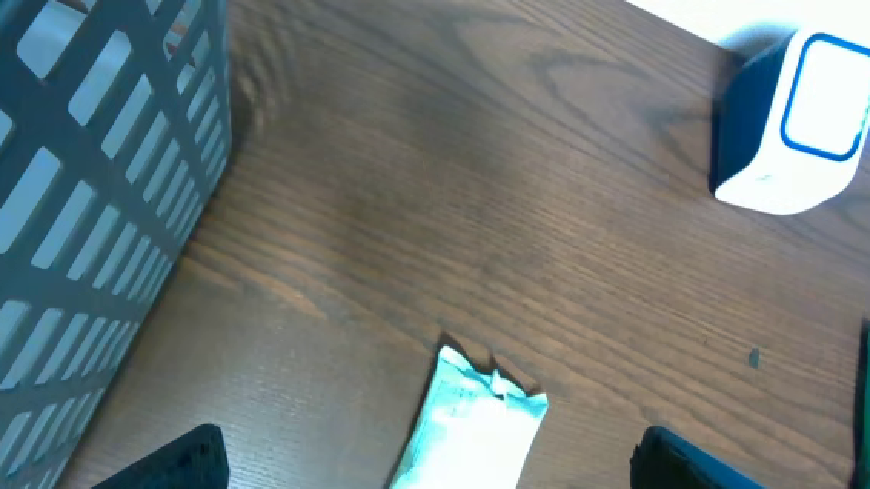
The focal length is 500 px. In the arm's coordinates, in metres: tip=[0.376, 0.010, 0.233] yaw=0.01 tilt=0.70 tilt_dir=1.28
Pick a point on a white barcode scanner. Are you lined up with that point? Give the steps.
White barcode scanner: at (796, 100)
Where the gripper would land, going straight down: (331, 403)
Offset right in the image ≈ 0.324 m
Offset up in the image ≈ 0.222 m
Image right, in the arm's axes = (cos(yaw), sin(yaw)) = (cos(0.01), sin(0.01)) = (1.000, 0.010)
Image up, in the arm's axes = (-sin(yaw), cos(yaw)) = (-0.010, 1.000)
Move = offset right * image right + offset up * image up = 0.324 * (1.000, 0.010) + 0.222 * (-0.010, 1.000) = (0.322, 0.225) m
Target = tip + move = (0.376, 0.010) + (0.322, 0.225) = (0.698, 0.235) m
Distance to move = sqrt(0.322^2 + 0.225^2) = 0.393 m
Lined up (within 0.02 m)? 0.393 >= 0.02, so no
